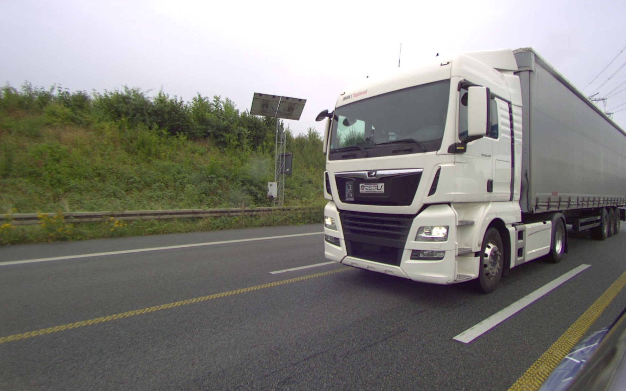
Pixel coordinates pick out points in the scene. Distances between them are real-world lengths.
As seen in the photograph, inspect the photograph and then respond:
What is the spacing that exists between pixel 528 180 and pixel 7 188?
54.9 feet

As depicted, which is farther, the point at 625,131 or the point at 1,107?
the point at 1,107

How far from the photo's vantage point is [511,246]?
5.65 m

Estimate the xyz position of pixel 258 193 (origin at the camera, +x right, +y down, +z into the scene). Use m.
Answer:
(-3.01, -0.10, 18.35)

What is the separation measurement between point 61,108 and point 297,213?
45.4 ft

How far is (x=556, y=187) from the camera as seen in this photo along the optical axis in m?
7.04

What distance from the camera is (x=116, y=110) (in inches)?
783

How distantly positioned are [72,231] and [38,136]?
31.7 ft

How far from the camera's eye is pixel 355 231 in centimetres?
542

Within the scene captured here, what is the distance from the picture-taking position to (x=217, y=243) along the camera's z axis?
931cm

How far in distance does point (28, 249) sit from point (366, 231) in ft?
26.6

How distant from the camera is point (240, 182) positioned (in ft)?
62.7

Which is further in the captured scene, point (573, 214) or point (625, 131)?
point (625, 131)

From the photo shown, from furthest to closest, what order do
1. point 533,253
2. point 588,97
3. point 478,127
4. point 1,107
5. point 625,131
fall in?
point 1,107
point 625,131
point 588,97
point 533,253
point 478,127

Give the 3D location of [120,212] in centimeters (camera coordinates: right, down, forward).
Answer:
(-635, 55, 1094)

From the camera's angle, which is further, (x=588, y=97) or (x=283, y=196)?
(x=283, y=196)

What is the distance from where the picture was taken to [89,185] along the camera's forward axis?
560 inches

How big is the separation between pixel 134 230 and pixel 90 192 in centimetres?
459

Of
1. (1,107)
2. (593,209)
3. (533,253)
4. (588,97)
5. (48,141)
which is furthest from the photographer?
(1,107)

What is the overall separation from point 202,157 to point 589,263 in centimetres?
1902

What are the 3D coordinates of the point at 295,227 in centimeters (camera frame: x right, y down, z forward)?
(-69, 123, 1348)

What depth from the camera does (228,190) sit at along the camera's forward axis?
1843 cm

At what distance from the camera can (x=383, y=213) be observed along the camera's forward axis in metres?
5.19
